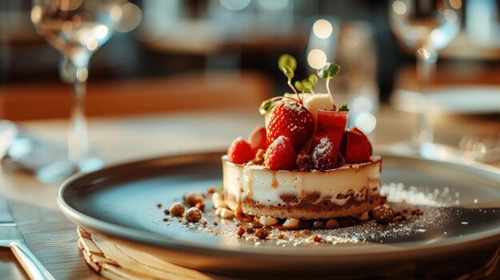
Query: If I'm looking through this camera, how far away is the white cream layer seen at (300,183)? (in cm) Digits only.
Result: 61.0
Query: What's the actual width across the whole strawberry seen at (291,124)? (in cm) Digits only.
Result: 2.7
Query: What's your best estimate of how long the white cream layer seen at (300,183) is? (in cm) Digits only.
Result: 8.9
